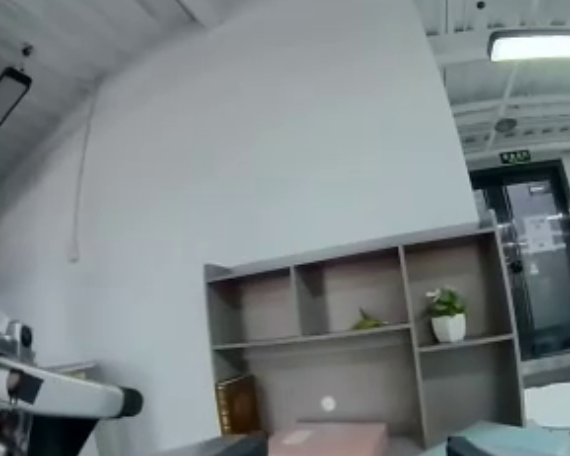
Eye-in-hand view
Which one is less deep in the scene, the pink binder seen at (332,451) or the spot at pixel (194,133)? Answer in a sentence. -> Comparing the pink binder seen at (332,451) with the spot at pixel (194,133), the nearer to the camera is the pink binder seen at (332,451).
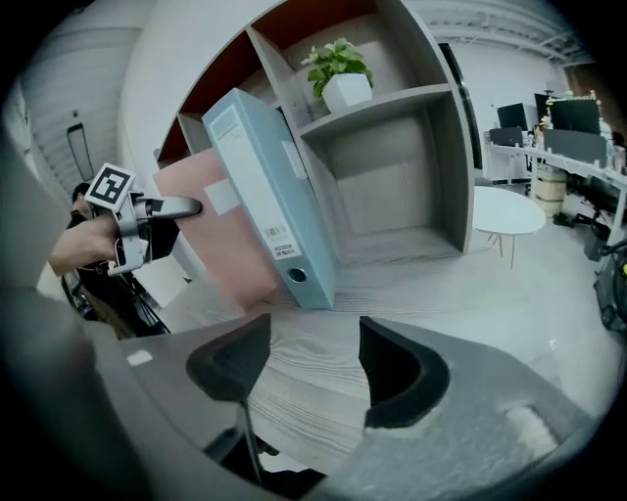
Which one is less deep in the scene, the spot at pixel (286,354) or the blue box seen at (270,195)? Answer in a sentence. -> Comparing the spot at pixel (286,354) with the blue box seen at (270,195), the nearer to the camera is the blue box seen at (270,195).
